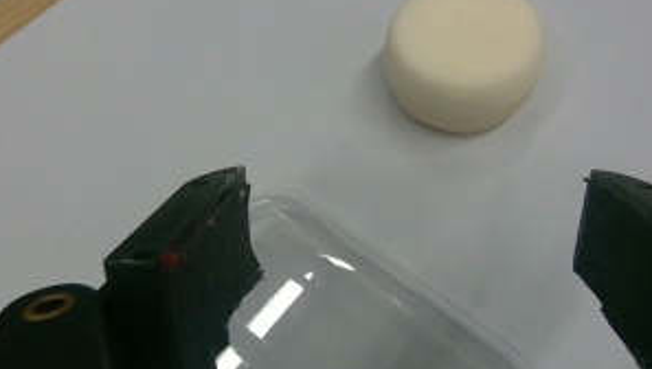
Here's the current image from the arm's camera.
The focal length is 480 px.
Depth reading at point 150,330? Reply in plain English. Maybe 70 millimeters.
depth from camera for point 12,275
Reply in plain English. Maybe 221 millimeters.
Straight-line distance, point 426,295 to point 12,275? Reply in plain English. They're about 180 millimeters apart.
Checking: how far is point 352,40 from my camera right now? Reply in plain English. 247 millimeters or so.
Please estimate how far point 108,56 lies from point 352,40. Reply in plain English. Just about 137 millimeters.
